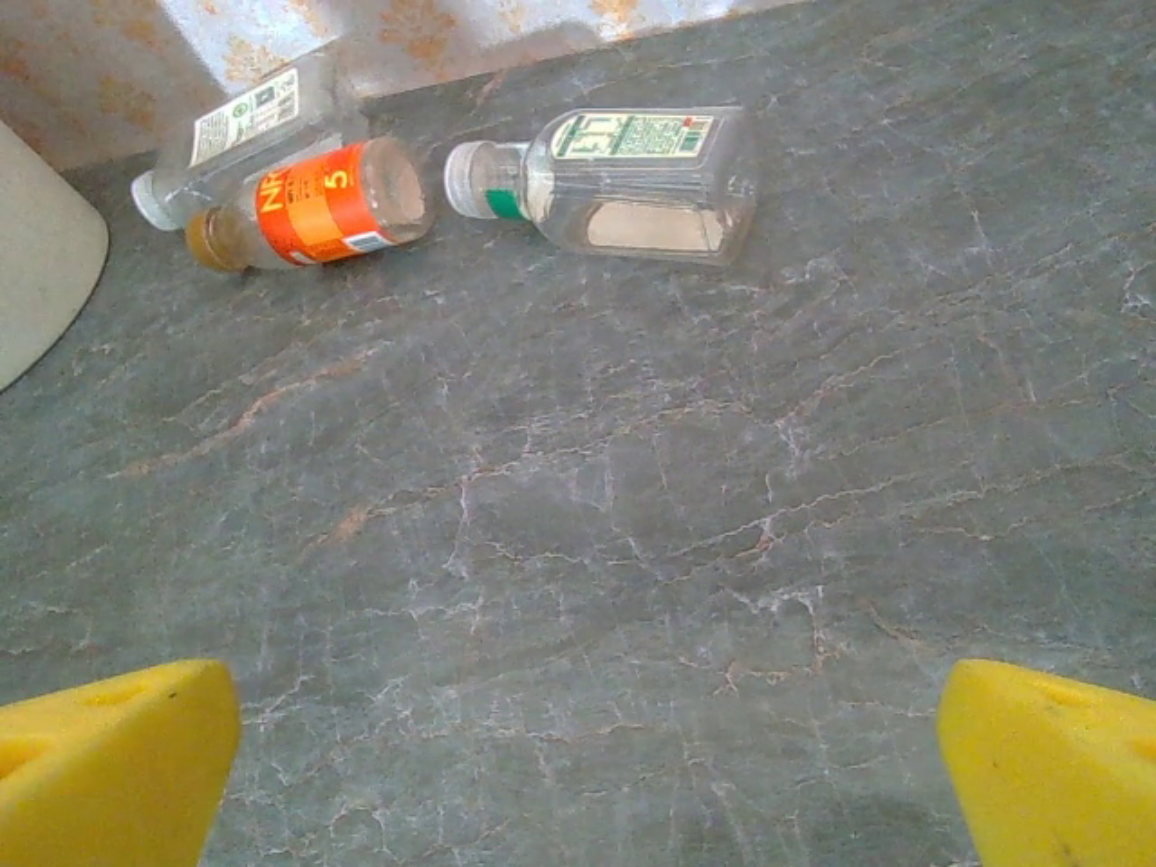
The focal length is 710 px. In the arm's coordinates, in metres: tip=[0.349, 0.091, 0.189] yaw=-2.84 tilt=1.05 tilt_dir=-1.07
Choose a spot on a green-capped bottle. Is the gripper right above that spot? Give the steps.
Green-capped bottle: pixel (624, 177)
Where the gripper would land: (757, 796)
Gap right in the picture ≈ -0.020 m
Gap up in the picture ≈ 0.244 m
Picture right, in the arm's axes = (cos(yaw), sin(yaw)) = (cos(-2.84), sin(-2.84)) = (-0.955, -0.297)
Picture up, in the arm's axes = (-sin(yaw), cos(yaw)) = (0.297, -0.955)
Move = gap right × picture right + gap up × picture up = -0.020 × (-0.955, -0.297) + 0.244 × (0.297, -0.955) = (0.092, -0.227) m
Goal = tip + move = (0.349, 0.091) + (0.092, -0.227) = (0.441, -0.136) m
Distance to move = √(0.092² + (-0.227)²) = 0.245 m
Lined up (within 0.02 m)? 0.245 ≥ 0.02, so no
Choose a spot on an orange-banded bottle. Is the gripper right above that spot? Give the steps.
Orange-banded bottle: pixel (311, 203)
Where the gripper would land: (757, 796)
Gap right in the picture ≈ -0.198 m
Gap up in the picture ≈ 0.291 m
Picture right, in the arm's axes = (cos(yaw), sin(yaw)) = (cos(-2.84), sin(-2.84)) = (-0.955, -0.297)
Picture up, in the arm's axes = (-sin(yaw), cos(yaw)) = (0.297, -0.955)
Move = gap right × picture right + gap up × picture up = -0.198 × (-0.955, -0.297) + 0.291 × (0.297, -0.955) = (0.276, -0.219) m
Goal = tip + move = (0.349, 0.091) + (0.276, -0.219) = (0.625, -0.128) m
Distance to move = √(0.276² + (-0.219)²) = 0.352 m
Lined up (within 0.02 m)? 0.352 ≥ 0.02, so no
